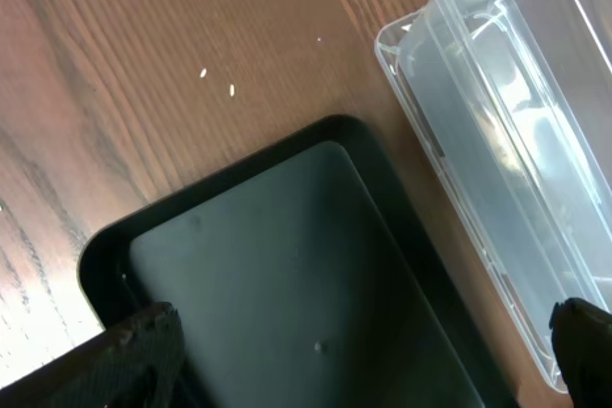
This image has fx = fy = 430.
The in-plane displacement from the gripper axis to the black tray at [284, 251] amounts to 5.4 cm left and 10.5 cm down.
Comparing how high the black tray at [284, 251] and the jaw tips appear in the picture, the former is higher.
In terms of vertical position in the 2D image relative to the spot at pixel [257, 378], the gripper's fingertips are further up.
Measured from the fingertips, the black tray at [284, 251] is 20.5 cm away.
